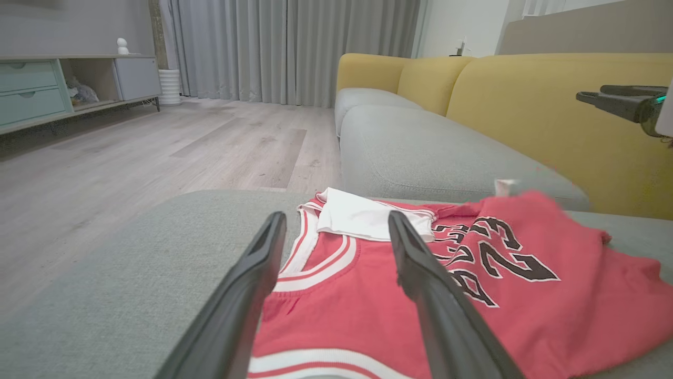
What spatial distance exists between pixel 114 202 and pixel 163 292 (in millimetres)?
1092

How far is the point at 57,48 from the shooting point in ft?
5.519

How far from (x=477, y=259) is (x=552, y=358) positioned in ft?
0.301

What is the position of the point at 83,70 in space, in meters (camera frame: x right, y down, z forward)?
(-1.912, -0.993, 1.834)

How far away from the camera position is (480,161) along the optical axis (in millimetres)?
653

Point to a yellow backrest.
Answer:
[552,116]

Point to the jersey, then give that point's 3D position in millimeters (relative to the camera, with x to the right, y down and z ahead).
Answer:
(368,295), at (26, 78, 213)

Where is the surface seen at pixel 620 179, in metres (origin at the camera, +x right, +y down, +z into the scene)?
(0.680, -0.055, 0.582)

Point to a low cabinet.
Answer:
(31,90)

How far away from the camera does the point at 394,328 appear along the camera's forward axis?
0.617 feet

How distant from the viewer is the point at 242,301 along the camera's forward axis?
0.222 feet

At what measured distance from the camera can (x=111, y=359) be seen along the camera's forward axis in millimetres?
162

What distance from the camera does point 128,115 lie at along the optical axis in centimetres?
223.8

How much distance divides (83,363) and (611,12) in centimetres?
163.0

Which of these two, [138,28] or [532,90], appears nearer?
[532,90]

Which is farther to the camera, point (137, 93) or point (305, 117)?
point (305, 117)

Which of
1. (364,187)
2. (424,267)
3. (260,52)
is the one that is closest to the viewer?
(424,267)

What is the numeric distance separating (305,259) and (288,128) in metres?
2.199

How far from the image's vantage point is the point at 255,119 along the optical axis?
2.484 metres

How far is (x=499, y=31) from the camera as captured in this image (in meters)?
1.536
